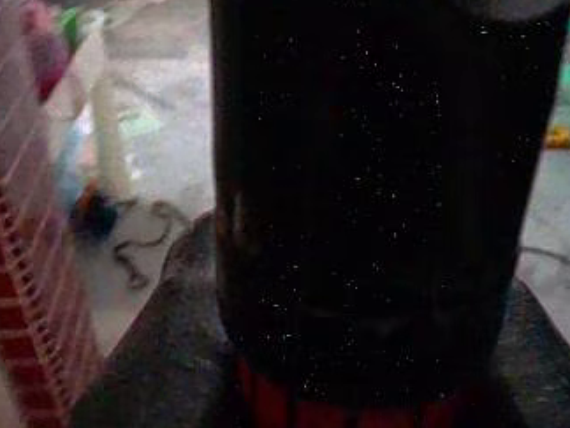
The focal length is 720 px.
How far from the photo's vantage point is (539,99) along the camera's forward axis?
2.26 inches

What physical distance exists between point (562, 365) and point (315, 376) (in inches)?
0.91

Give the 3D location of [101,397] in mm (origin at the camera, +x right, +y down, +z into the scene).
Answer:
(-16, 16, 63)

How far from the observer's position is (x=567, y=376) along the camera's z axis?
63mm

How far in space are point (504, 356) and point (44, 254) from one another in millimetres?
782

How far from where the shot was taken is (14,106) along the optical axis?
72.1 cm

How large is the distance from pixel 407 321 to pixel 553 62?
24 millimetres

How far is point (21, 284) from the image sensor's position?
74.2cm

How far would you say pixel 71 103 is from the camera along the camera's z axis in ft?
3.269

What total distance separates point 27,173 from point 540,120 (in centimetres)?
75.1

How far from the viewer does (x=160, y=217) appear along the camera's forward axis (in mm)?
1356

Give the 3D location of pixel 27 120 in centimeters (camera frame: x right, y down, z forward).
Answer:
(-27.2, -9.9, 75.8)

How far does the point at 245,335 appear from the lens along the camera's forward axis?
60 mm

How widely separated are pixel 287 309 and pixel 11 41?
735 millimetres

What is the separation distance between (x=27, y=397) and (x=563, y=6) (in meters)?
0.894

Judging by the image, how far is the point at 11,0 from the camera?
719 mm

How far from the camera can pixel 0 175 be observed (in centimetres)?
67.3

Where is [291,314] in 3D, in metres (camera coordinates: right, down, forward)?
(0.000, 0.008, 0.056)
